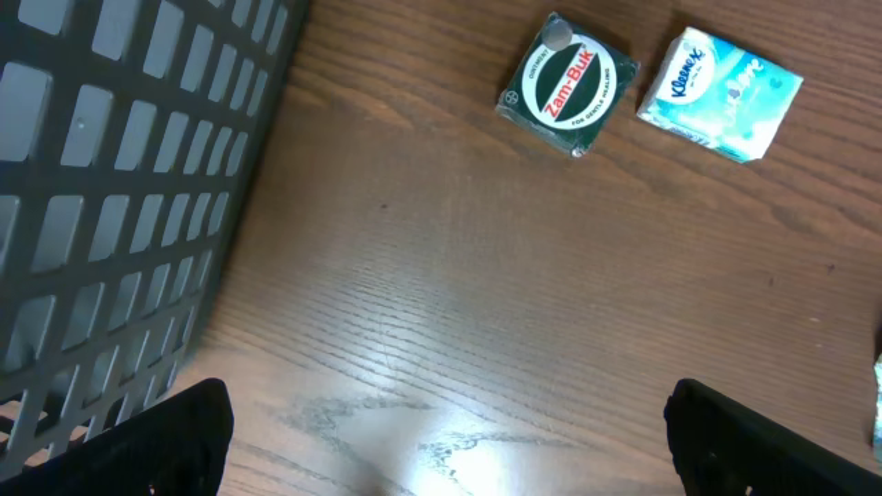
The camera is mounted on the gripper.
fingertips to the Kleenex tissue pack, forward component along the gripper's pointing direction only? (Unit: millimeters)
201mm.

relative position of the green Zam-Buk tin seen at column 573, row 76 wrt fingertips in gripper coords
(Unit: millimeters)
77mm right, 48mm up and 211mm forward.

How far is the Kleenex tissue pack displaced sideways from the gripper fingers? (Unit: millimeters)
161mm right.

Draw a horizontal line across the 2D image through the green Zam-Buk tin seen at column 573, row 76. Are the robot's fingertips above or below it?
Below.

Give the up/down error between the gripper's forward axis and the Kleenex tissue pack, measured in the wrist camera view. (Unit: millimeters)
40mm up.

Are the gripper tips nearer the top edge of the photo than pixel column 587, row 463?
Yes.

